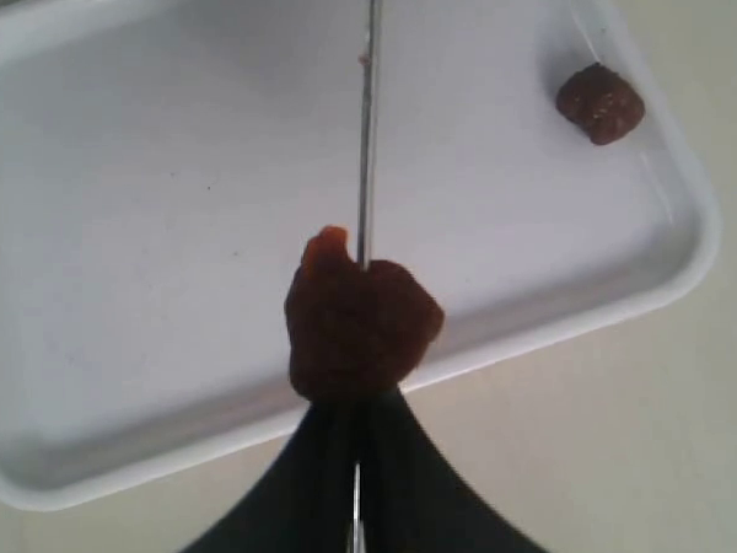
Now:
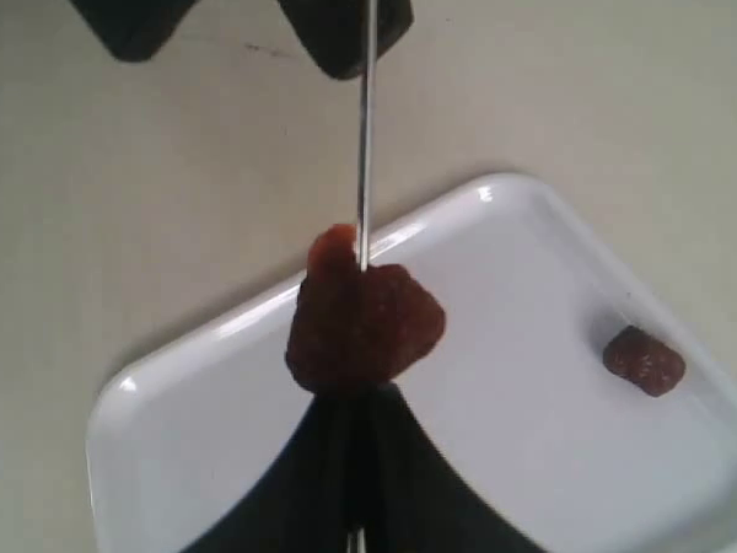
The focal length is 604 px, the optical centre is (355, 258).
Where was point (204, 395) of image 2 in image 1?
[80, 75]
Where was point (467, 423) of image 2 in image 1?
[391, 149]
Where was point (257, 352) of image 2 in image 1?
[151, 34]
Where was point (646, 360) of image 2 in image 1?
[607, 99]
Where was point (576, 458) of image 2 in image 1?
[500, 198]
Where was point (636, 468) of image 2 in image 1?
[560, 215]
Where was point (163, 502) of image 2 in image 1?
[23, 187]
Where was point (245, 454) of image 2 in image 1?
[127, 148]
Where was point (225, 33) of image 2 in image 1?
out of view
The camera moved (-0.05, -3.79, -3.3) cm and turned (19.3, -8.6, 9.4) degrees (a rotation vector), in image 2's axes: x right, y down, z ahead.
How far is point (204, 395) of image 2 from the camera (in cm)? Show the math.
Match in image 1: (80, 75)
Lens distortion: small
Without the rotation = (80, 75) rotated by (-19.3, 8.6, -9.4) degrees = (182, 323)
Parallax in y = 323 − 395 = -72 px
Pixels from centre = 323 − 258 = 65 px
Depth = (focal length × move down − pixels from centre × move ahead) / parallax = (604 × (-3.79) − 65 × (-3.3)) / (-72) = (-2289.16 − (-214.5)) / (-72) = -2074.66 / (-72) = 28.8 cm
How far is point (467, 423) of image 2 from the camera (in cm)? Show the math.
Match in image 1: (391, 149)
Lens distortion: small
Without the rotation = (391, 149) rotated by (-19.3, 8.6, -9.4) degrees = (482, 342)
Parallax in y = 342 − 423 = -81 px
Pixels from centre = 342 − 258 = 84 px
Depth = (focal length × move down − pixels from centre × move ahead) / parallax = (604 × (-3.79) − 84 × (-3.3)) / (-81) = (-2289.16 − (-277.2)) / (-81) = -2011.96 / (-81) = 24.8 cm
